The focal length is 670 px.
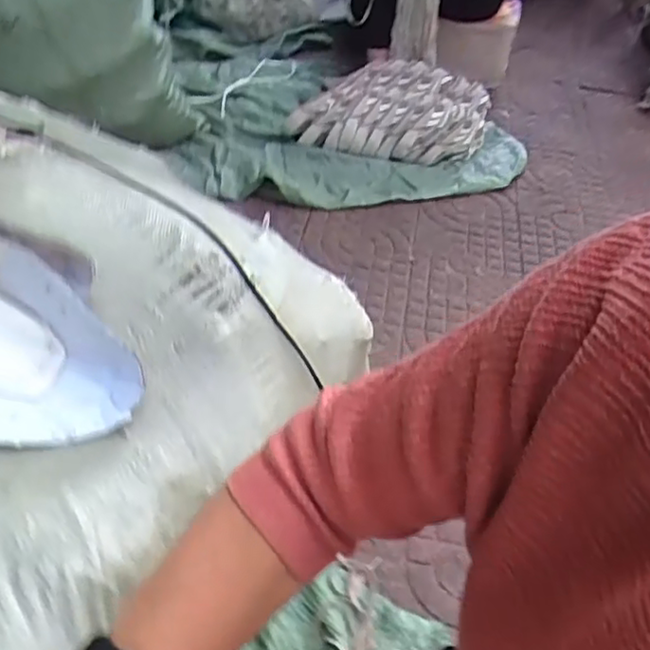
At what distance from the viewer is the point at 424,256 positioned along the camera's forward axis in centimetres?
145.8

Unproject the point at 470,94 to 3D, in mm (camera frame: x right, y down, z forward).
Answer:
(389, -617, 1798)

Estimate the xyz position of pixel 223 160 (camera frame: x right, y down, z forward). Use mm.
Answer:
(-244, -395, 1613)

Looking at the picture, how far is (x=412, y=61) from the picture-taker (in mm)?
1816

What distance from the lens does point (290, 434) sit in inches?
15.35

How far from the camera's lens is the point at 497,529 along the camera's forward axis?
0.952 ft

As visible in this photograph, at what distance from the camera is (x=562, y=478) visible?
25.7cm

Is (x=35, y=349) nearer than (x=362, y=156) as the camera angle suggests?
Yes

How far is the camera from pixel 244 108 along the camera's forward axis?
1.84 metres

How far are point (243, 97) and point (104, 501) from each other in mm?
1517

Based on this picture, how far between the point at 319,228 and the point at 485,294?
39.1 cm

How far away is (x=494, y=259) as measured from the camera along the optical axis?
57.88 inches

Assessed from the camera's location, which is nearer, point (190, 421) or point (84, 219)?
point (190, 421)

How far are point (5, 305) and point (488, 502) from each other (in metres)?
0.48

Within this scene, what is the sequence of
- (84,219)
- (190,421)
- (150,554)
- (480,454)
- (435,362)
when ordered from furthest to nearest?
(84,219) → (190,421) → (150,554) → (435,362) → (480,454)

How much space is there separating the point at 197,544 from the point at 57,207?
508 mm

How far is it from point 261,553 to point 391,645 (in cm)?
54.2

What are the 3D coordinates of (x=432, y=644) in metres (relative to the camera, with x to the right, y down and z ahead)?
(0.131, 0.388, 0.816)

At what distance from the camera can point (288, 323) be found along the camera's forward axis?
2.585ft

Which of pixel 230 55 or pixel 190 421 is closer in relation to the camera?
pixel 190 421

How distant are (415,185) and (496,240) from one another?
25.7 cm

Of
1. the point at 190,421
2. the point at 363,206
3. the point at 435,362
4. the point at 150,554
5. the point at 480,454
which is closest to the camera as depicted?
the point at 480,454

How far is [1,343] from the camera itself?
1.983 ft
